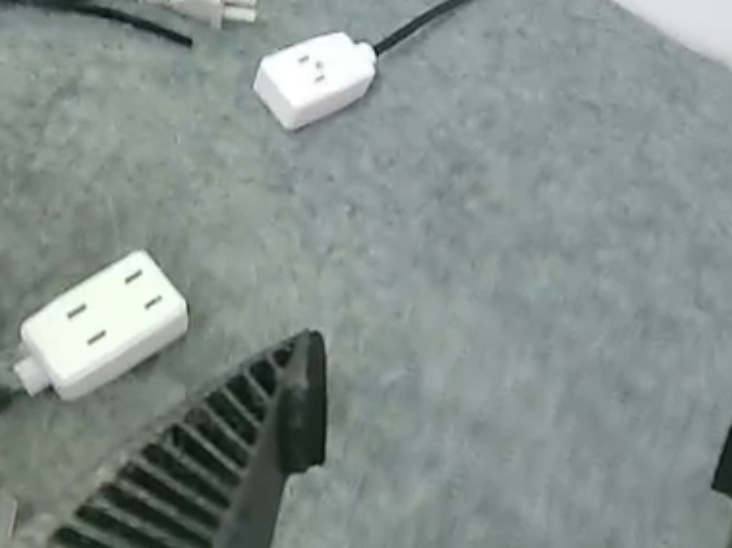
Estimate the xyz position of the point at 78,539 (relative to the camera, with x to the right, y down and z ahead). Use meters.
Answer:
(-0.027, 0.025, 0.085)

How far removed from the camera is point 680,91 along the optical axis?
18.84 inches

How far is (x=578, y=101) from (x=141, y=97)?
223mm

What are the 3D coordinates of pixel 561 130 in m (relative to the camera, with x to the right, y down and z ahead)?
(0.099, -0.073, 0.435)

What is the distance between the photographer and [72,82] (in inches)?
14.15

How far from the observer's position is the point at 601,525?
0.337 m

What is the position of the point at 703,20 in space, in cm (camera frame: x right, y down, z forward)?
(19.9, -14.9, 49.9)

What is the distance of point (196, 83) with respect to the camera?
0.378 metres

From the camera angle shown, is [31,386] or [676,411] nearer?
[31,386]

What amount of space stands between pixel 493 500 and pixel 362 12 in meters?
0.244

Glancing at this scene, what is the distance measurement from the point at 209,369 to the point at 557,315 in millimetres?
152

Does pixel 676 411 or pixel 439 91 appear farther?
pixel 439 91

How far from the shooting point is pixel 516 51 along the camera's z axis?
0.454 m

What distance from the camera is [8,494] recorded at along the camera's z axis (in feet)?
0.921

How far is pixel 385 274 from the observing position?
1.184 ft

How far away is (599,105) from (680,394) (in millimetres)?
161

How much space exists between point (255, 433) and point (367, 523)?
21.6cm

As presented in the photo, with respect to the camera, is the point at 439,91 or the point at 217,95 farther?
the point at 439,91

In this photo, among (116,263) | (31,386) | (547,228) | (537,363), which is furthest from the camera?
(547,228)

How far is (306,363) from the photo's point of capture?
0.391 ft

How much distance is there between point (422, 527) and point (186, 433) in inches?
9.04

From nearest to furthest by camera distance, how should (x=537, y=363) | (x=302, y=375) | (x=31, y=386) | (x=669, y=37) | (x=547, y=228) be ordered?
(x=302, y=375) → (x=31, y=386) → (x=537, y=363) → (x=547, y=228) → (x=669, y=37)

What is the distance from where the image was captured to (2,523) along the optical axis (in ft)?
0.907
